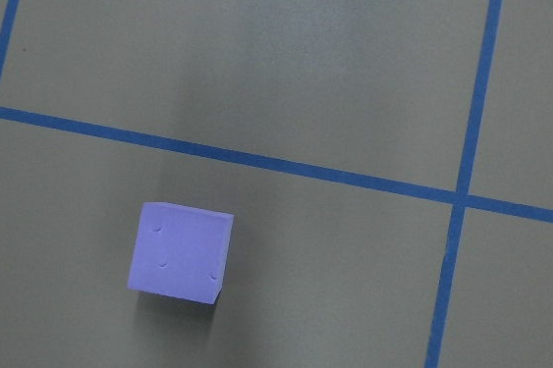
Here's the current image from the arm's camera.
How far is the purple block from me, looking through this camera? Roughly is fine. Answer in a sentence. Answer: The camera's distance to the purple block comes out to 31 centimetres.
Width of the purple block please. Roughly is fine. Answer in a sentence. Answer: For the purple block, the width is 6 centimetres.
